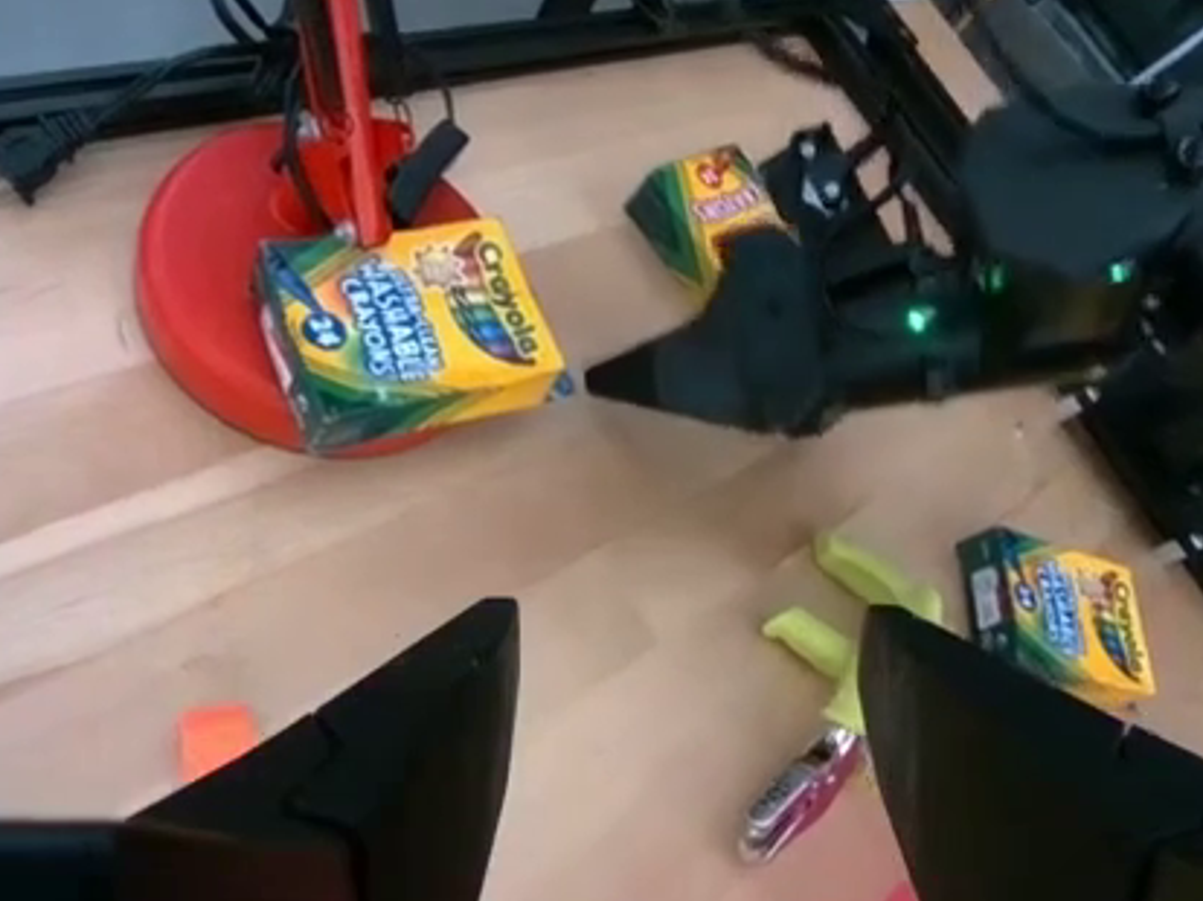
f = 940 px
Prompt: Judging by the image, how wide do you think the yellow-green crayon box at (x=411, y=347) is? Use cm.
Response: 10.1 centimeters

